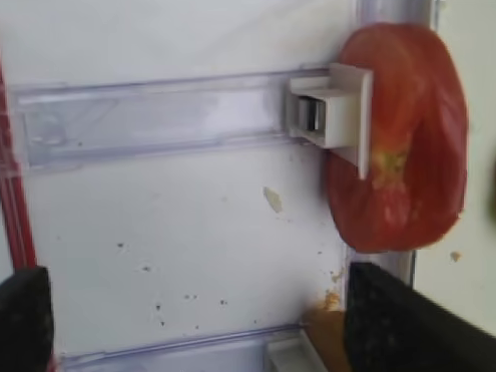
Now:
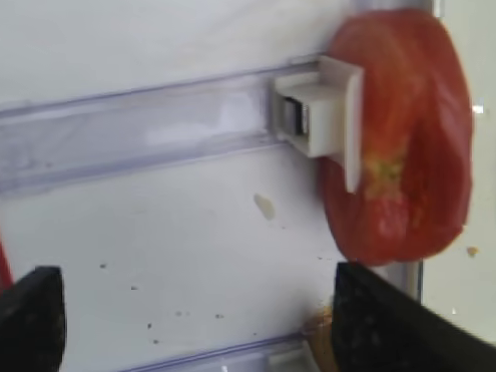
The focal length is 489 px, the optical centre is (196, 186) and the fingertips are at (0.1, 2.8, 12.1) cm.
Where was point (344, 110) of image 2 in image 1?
[359, 105]
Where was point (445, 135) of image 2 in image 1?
[444, 132]
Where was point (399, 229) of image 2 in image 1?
[401, 216]
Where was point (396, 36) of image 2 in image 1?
[402, 43]
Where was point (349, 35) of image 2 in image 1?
[359, 42]
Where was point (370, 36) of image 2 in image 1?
[379, 42]
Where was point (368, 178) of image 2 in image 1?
[375, 170]
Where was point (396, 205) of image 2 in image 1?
[399, 194]
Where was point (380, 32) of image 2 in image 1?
[388, 39]
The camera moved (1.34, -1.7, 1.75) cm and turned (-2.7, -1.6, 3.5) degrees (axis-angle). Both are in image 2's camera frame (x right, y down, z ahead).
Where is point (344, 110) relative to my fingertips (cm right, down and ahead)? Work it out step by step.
Same point in image 1: (359, 105)
Lens distortion: small
Without the rotation = (359, 105) rotated by (2.7, 1.6, -3.5) degrees = (370, 70)
Shift in y = 70 - 110 = -40 px
Pixels from centre = 70 - 186 = -116 px
Depth = (focal length × move down - pixels from centre × move ahead) / shift = (489 × (-1.7) - (-116) × 1.75) / (-40) = (-831.3 - (-203)) / (-40) = -628.3 / (-40) = 15.7 cm
Right of the camera = (x - centre x) × depth / focal length = (344 - 196) × 15.7 / 489 = 4.8 cm
Down from the camera = (y - centre y) × depth / focal length = (110 - 186) × 15.7 / 489 = -2.4 cm
From the fingertips = (right, down, depth) - fingertips = (4.8, -2.4, 15.7) - (0.1, 2.8, 12.1) = (4.7, -5.2, 3.6) cm
Between the fingers? no
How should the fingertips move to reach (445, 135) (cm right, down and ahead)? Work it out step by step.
Same point in image 1: (444, 132)
Lens distortion: small
Without the rotation = (444, 132) rotated by (2.7, 1.6, -3.5) degrees = (459, 92)
Shift in y = 92 - 135 = -43 px
Pixels from centre = 92 - 186 = -94 px
Depth = (focal length × move down - pixels from centre × move ahead) / shift = (489 × (-1.7) - (-94) × 1.75) / (-43) = (-831.3 - (-164.5)) / (-43) = -666.8 / (-43) = 15.5 cm
Right of the camera = (x - centre x) × depth / focal length = (445 - 196) × 15.5 / 489 = 7.9 cm
Down from the camera = (y - centre y) × depth / focal length = (135 - 186) × 15.5 / 489 = -1.6 cm
From the fingertips = (right, down, depth) - fingertips = (7.9, -1.6, 15.5) - (0.1, 2.8, 12.1) = (7.8, -4.4, 3.4) cm
Between the fingers? no
